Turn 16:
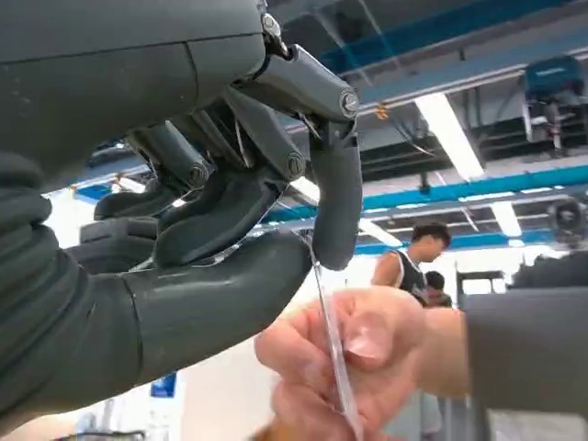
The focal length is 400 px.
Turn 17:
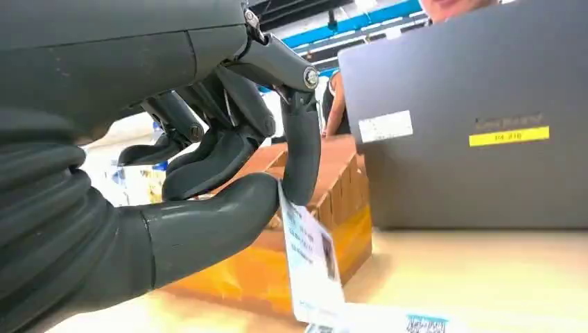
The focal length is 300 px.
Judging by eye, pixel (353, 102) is 15.8 inches from the camera.
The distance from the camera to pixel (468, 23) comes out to 12.8 inches.
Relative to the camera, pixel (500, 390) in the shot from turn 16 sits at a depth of 11.4 inches.
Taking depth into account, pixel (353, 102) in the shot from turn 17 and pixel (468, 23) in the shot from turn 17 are 6.0 inches apart.
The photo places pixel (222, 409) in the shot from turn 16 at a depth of 22.6 inches.
